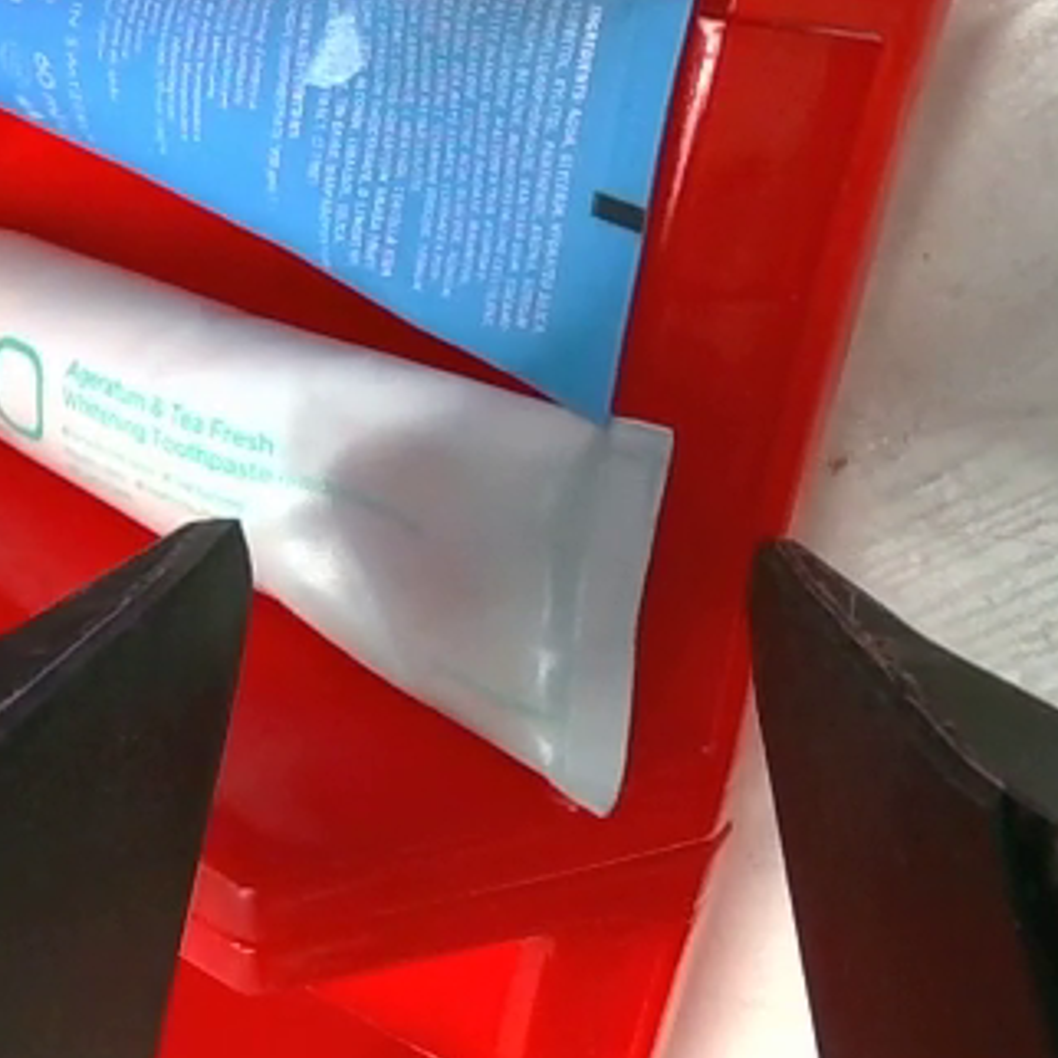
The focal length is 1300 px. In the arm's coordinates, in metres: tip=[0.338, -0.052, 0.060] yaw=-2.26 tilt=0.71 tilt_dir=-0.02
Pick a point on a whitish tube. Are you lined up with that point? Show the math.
Whitish tube: pixel (445, 520)
Where the gripper would land if lowered vertically: (492, 560)
Offset right in the image ≈ -0.006 m
Offset up in the image ≈ 0.004 m
Image right, in the arm's axes = (cos(yaw), sin(yaw)) = (cos(-2.26), sin(-2.26)) = (-0.636, -0.772)
Image up, in the arm's axes = (-sin(yaw), cos(yaw)) = (0.772, -0.636)
Move = offset right * image right + offset up * image up = -0.006 * (-0.636, -0.772) + 0.004 * (0.772, -0.636) = (0.007, 0.002) m
Target = tip + move = (0.338, -0.052) + (0.007, 0.002) = (0.345, -0.050) m
Length of the move = sqrt(0.007^2 + 0.002^2) = 0.007 m
Lined up (within 0.02 m)? 0.007 < 0.02, so yes
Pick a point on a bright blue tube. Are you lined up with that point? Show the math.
Bright blue tube: pixel (435, 126)
Where the gripper would land if lowered vertically: (492, 560)
Offset right in the image ≈ -0.009 m
Offset up in the image ≈ 0.048 m
Image right, in the arm's axes = (cos(yaw), sin(yaw)) = (cos(-2.26), sin(-2.26)) = (-0.636, -0.772)
Image up, in the arm's axes = (-sin(yaw), cos(yaw)) = (0.772, -0.636)
Move = offset right * image right + offset up * image up = -0.009 * (-0.636, -0.772) + 0.048 * (0.772, -0.636) = (0.043, -0.024) m
Target = tip + move = (0.338, -0.052) + (0.043, -0.024) = (0.381, -0.076) m
Length of the move = sqrt(0.043^2 + (-0.024)^2) = 0.049 m
Lined up (within 0.02 m)? 0.049 >= 0.02, so no
